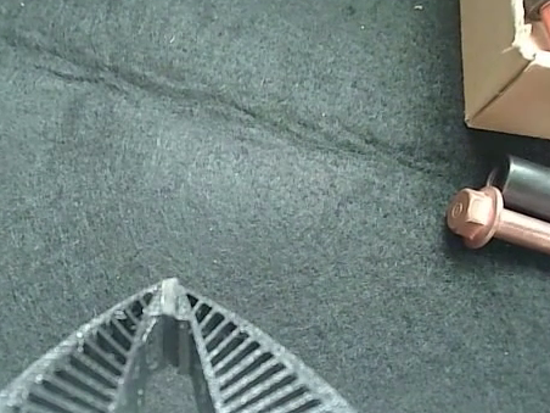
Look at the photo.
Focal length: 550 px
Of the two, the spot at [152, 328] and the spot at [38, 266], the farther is the spot at [38, 266].
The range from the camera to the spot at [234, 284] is 164 mm.
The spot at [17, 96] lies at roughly 167 mm from the camera.
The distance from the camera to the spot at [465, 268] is 182 mm.
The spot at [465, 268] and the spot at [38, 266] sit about 131 mm from each other.
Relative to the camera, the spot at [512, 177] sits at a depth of 182 mm.
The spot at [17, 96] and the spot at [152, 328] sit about 99 mm from each other.
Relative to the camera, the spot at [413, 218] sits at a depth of 184 mm.
